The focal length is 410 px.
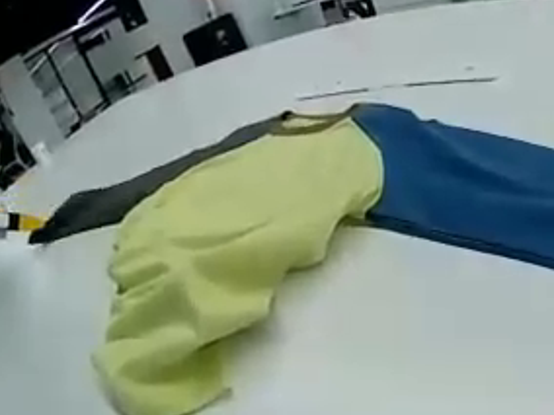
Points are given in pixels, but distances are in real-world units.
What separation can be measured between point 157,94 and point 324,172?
3.862 feet

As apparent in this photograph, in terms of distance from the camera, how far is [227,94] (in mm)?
856

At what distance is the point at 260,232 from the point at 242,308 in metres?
0.056

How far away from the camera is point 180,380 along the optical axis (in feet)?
0.720

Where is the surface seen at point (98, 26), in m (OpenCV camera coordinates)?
(-2.688, -2.663, 5.233)

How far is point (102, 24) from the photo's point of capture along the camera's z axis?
5219mm

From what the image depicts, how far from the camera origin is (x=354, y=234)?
28.3 centimetres

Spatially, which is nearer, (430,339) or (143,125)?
(430,339)

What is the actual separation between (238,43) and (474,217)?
278.7cm

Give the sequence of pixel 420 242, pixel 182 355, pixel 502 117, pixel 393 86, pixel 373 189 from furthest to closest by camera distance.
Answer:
pixel 393 86
pixel 502 117
pixel 373 189
pixel 420 242
pixel 182 355

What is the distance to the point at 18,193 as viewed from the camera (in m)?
1.220

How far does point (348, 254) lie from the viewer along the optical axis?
0.268m

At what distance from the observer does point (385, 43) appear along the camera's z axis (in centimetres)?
72.3

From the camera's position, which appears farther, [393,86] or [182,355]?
[393,86]

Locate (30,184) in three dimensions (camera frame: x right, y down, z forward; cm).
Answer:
(-85.0, -9.5, 122.8)

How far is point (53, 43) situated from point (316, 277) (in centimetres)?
635.7

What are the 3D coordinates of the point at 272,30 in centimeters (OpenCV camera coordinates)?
(-7.0, -131.7, 286.1)

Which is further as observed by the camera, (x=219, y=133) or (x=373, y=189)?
(x=219, y=133)

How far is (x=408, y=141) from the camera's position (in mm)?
344

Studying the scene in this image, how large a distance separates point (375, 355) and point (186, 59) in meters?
3.299

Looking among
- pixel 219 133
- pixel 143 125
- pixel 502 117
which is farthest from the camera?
pixel 143 125

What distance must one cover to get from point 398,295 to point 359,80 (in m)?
0.427

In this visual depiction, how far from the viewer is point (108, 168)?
0.787m
